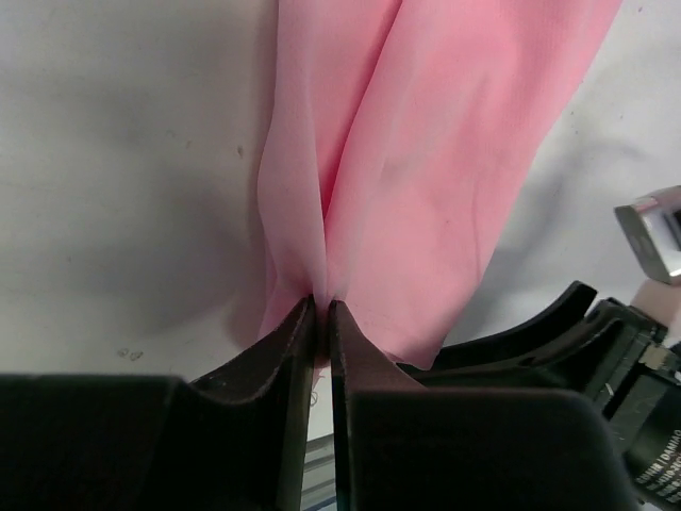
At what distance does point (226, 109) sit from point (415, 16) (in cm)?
7.7

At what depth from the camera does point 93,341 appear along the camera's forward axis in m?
0.139

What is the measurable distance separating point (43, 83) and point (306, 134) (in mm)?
72

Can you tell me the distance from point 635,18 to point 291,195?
0.225 m

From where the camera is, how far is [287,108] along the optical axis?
13.5 cm

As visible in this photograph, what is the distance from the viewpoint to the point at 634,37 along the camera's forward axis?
23.4 centimetres

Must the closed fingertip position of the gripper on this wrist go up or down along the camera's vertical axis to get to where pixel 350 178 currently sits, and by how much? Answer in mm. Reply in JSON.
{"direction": "up", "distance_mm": 47}

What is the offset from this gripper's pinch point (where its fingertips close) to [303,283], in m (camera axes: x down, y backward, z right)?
(-0.008, -0.001, -0.007)

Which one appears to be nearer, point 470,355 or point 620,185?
point 470,355

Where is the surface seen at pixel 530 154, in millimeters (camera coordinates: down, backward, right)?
(-55, -220, 102)

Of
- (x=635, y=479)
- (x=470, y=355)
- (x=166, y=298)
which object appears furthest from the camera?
(x=470, y=355)

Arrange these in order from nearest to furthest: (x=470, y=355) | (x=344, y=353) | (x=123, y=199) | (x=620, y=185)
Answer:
(x=344, y=353), (x=123, y=199), (x=470, y=355), (x=620, y=185)

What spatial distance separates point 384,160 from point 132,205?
9.6cm

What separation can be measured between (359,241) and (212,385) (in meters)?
0.111

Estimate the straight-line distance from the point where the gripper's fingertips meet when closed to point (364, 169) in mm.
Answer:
54

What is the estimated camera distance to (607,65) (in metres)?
0.232

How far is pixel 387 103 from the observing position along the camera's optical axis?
0.507 ft

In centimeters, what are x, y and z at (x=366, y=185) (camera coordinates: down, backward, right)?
(-2.8, -16.1, 1.1)

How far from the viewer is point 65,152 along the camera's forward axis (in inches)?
4.29

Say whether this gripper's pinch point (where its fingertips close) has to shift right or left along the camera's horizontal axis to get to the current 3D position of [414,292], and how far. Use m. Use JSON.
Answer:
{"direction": "right", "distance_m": 0.045}

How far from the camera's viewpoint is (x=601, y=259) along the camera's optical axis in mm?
381

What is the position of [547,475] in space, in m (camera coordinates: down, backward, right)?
(0.015, -0.029, 0.015)

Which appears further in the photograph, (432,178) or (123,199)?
(432,178)

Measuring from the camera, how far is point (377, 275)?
200mm

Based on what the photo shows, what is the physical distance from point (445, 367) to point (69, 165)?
0.207m

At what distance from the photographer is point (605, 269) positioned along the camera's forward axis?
403 millimetres

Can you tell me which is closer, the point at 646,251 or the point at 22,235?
the point at 22,235
